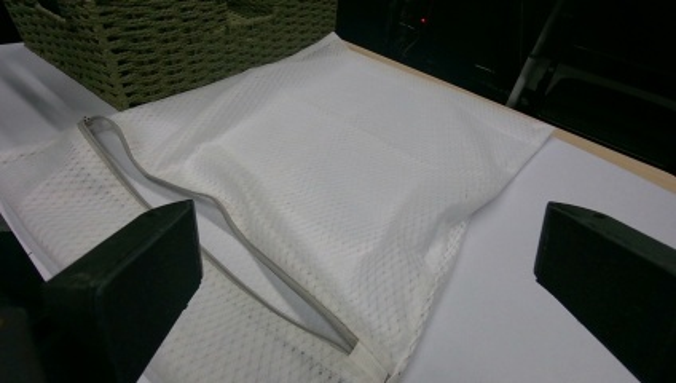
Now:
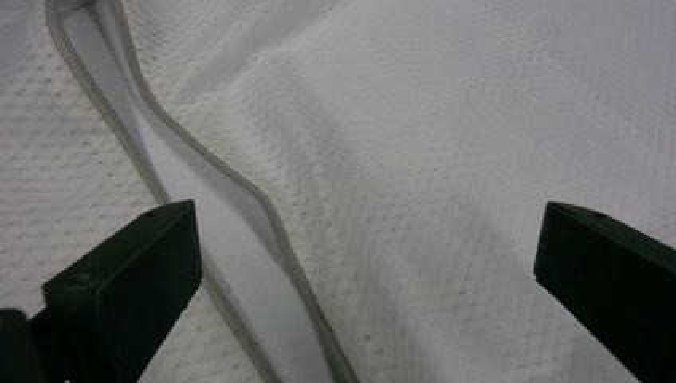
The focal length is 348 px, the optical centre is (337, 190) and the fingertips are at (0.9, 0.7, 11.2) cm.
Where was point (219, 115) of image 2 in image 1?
[182, 174]
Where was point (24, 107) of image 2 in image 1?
[74, 176]
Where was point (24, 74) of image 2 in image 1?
[74, 160]
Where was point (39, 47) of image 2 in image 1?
[81, 147]
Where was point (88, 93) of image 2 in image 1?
[109, 167]
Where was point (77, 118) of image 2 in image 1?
[102, 180]
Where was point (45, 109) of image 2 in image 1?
[85, 176]
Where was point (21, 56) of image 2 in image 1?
[71, 153]
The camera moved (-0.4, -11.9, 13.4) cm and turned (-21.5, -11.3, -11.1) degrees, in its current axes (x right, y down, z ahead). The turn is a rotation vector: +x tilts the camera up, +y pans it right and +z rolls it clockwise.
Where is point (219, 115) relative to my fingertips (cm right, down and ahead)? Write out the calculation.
Same point in image 1: (182, 174)
Lens distortion: small
With the camera's turn undone = (182, 174) rotated by (21.5, 11.3, 11.1) degrees = (266, 15)
Disparity in y = 15 - 115 = -100 px
Pixels from centre = 15 - 190 = -175 px
Depth = (focal length * move down - pixels from centre * move ahead) / disparity = (348 * (-11.9) - (-175) * 13.4) / (-100) = (-4141.2 - (-2345)) / (-100) = -1796.2 / (-100) = 18.0 cm
Right of the camera = (x - centre x) * depth / focal length = (219 - 337) * 18.0 / 348 = -6.1 cm
Down from the camera = (y - centre y) * depth / focal length = (115 - 190) * 18.0 / 348 = -3.9 cm
From the fingertips = (right, down, depth) - fingertips = (-6.1, -3.9, 18.0) - (0.9, 0.7, 11.2) = (-7.0, -4.6, 6.8) cm
If I closed now, would that point be between the fingertips? no
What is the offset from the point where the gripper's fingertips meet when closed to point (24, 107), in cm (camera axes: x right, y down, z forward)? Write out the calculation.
Same point in image 1: (74, 176)
Lens distortion: small
With the camera's turn undone = (74, 176) rotated by (21.5, 11.3, 11.1) degrees = (167, 2)
Disparity in x = 167 - 24 = 143 px
Pixels from centre = 167 - 337 = -170 px
Depth = (focal length * move right - pixels from centre * move ahead) / disparity = (348 * (-0.4) - (-170) * 13.4) / 143 = (-139.2 - (-2278)) / 143 = 2138.8 / 143 = 15.0 cm
Right of the camera = (x - centre x) * depth / focal length = (24 - 337) * 15.0 / 348 = -13.5 cm
Down from the camera = (y - centre y) * depth / focal length = (107 - 190) * 15.0 / 348 = -3.6 cm
From the fingertips = (right, down, depth) - fingertips = (-13.5, -3.6, 15.0) - (0.9, 0.7, 11.2) = (-14.4, -4.3, 3.8) cm
If I closed now, would that point be between the fingertips? no
